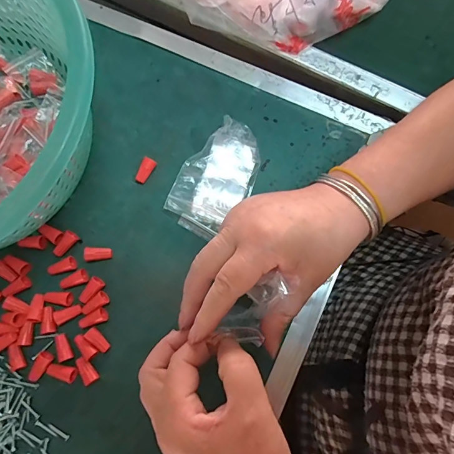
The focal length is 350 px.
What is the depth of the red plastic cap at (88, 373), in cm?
29.4
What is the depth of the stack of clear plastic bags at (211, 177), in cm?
32.0
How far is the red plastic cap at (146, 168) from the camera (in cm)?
32.6
